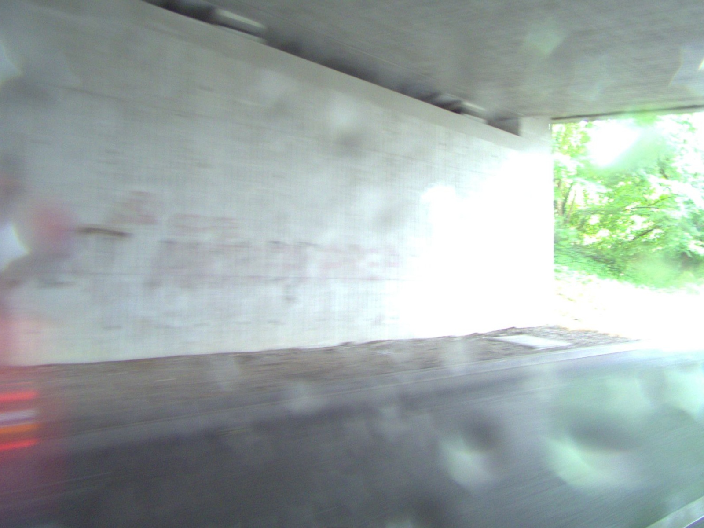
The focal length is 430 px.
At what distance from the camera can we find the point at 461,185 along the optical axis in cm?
976

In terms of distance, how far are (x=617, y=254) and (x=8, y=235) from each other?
20503 mm

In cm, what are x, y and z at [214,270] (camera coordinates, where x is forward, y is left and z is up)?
(678, 218, -10)

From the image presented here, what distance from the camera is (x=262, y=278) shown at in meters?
7.24

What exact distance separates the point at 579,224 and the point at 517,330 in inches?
454

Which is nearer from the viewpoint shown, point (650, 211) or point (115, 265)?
point (115, 265)

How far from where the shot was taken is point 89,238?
5.65 ft

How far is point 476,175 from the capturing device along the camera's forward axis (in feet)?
33.0

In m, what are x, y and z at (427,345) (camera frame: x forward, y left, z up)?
(7.75, -1.34, -1.39)

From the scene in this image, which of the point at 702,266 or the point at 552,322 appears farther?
the point at 702,266

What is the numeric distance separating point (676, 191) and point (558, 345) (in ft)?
31.9

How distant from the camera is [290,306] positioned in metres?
7.49

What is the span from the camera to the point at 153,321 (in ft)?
21.3

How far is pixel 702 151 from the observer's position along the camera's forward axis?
1474cm

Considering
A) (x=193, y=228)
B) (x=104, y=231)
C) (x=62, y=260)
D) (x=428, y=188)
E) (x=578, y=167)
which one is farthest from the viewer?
(x=578, y=167)

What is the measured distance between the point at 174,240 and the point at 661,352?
28.5 ft

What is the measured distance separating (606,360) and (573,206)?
15023 millimetres

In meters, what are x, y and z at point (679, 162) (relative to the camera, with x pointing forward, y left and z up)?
(13.98, -10.35, 3.08)

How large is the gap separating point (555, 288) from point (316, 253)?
381 inches

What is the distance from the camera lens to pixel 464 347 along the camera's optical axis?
25.0 feet

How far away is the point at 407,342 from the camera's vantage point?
8.03 meters

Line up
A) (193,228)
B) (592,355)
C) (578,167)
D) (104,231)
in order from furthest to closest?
1. (578,167)
2. (592,355)
3. (193,228)
4. (104,231)
